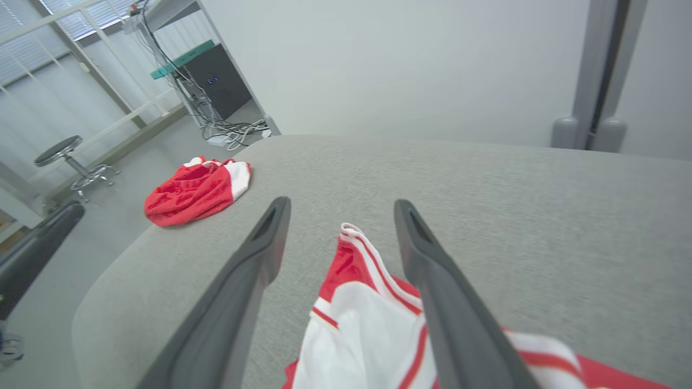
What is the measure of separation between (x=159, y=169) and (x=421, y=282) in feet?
8.07

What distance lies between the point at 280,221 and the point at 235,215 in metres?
0.33

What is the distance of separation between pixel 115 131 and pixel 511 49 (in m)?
3.52

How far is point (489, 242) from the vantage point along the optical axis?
221 mm

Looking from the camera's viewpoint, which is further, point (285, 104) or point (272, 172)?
point (285, 104)

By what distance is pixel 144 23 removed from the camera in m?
1.60

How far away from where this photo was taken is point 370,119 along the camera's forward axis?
30.35 inches

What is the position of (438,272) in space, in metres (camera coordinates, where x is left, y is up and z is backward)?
(-0.026, -0.022, -0.072)

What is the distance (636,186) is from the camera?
0.713 feet

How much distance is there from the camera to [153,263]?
1.252ft

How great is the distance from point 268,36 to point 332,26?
24.8cm

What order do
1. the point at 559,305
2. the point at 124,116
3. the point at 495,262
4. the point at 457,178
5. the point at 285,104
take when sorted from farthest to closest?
the point at 124,116 > the point at 285,104 > the point at 457,178 > the point at 495,262 > the point at 559,305

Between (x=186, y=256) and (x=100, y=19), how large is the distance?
11.056ft

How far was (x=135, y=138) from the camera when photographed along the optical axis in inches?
106.46

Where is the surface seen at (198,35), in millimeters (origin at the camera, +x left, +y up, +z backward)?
(1497, 1602, -2665)

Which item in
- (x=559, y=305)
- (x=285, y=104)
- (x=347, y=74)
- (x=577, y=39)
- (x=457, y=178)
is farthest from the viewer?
(x=285, y=104)

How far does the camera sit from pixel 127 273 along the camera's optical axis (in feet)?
1.28

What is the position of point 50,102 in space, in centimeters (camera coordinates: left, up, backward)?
(273.8, 82.5, -231.5)

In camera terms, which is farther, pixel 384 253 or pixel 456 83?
pixel 456 83

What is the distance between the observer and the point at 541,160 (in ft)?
0.93

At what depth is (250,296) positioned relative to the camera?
0.07m

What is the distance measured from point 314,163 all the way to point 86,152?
3364 millimetres
